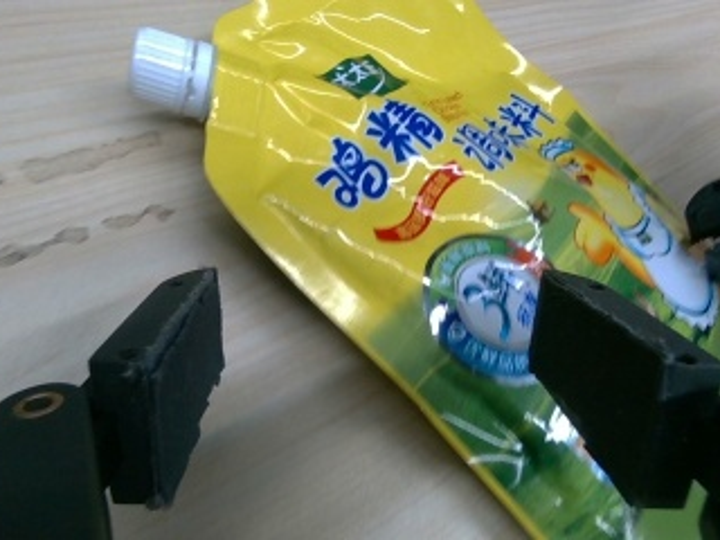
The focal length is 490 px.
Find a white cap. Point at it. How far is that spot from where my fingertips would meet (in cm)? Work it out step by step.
Where the fingertips would meet: pixel (377, 302), depth ≈ 11.4 cm
White cap: pixel (172, 68), depth ≈ 13.5 cm
Ahead = object depth - fingertip depth = 13.5 - 11.4 = 2.1 cm
Right of the fingertips ≈ -5.5 cm
Down from the fingertips ≈ -6.3 cm
Total distance = sqrt(ahead^2 + right^2 + down^2) = sqrt(2.1^2 + (-5.5)^2 + (-6.3)^2) = 8.6 cm
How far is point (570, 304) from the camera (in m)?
0.09
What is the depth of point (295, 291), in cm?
14.3
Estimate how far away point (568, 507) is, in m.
0.12
